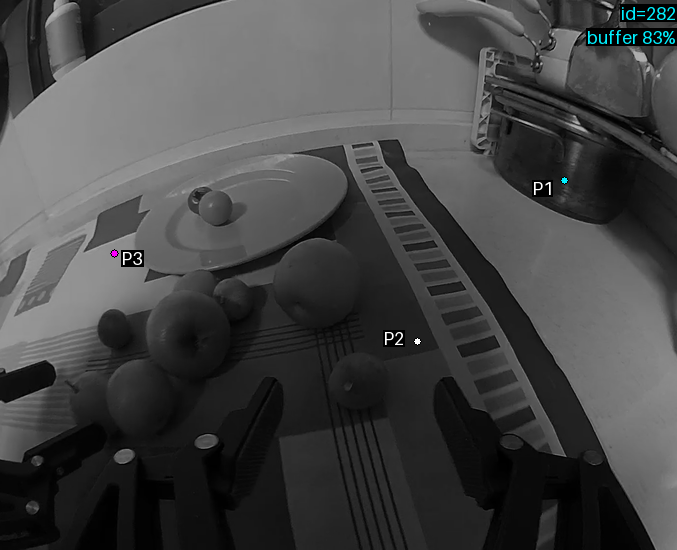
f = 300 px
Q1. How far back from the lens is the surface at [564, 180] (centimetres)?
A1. approx. 24.5 cm

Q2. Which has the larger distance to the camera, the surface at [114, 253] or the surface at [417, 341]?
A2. the surface at [114, 253]

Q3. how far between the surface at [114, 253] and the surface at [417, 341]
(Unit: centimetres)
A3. approx. 33.2 cm

